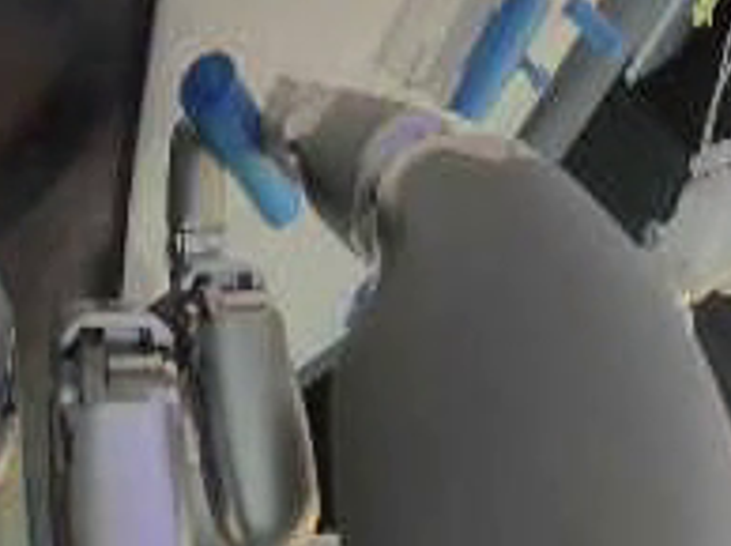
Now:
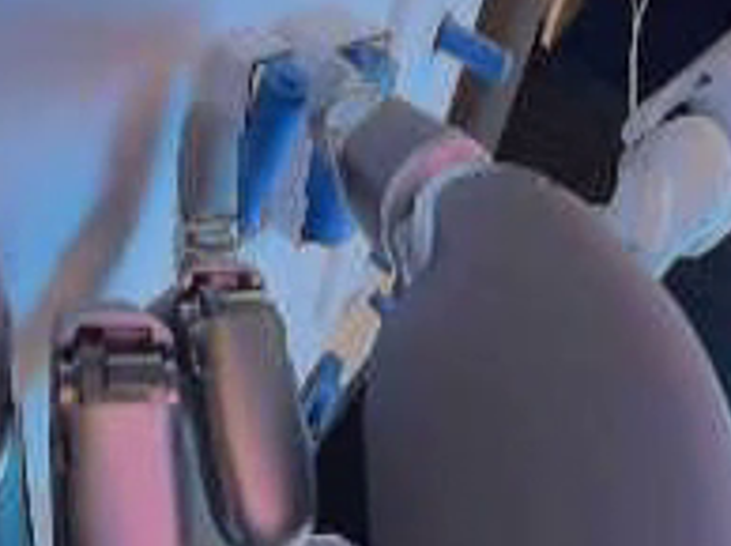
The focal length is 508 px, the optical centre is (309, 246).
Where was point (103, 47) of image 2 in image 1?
out of view
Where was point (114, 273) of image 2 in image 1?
[343, 39]
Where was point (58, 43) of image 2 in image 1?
out of view
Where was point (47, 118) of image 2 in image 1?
out of view
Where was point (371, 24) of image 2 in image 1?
out of view
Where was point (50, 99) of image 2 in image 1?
out of view
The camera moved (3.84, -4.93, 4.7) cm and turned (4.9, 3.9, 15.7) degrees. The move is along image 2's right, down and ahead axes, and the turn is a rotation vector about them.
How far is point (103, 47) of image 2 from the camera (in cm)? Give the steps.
In image 1: out of view, so can't triangulate
Depth by eye: about 10.1 cm
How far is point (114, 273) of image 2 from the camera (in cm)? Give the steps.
In image 1: (343, 39)
Lens distortion: too large to triangulate
Depth by eye: about 13.2 cm
